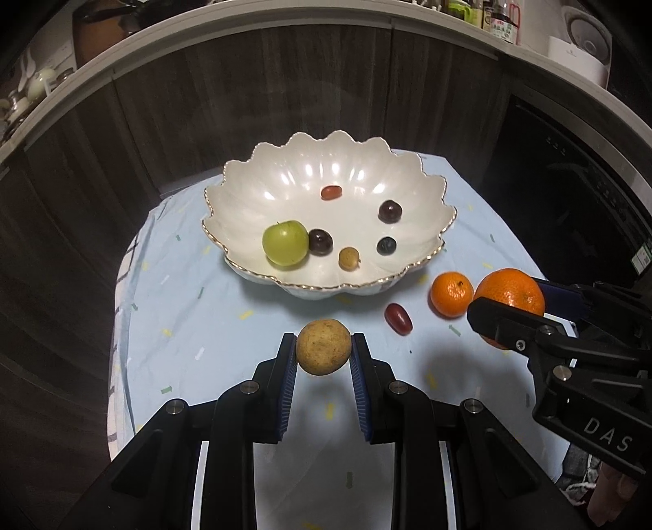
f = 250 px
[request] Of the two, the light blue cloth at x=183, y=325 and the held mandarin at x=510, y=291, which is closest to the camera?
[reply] the held mandarin
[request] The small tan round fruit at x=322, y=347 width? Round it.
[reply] about 1 inch
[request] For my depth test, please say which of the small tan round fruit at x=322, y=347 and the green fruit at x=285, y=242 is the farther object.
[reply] the green fruit
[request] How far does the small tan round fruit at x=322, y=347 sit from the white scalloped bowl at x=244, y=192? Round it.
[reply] about 10 inches
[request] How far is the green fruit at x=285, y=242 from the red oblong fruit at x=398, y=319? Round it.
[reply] about 5 inches
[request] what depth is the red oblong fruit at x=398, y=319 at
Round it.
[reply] about 9 inches
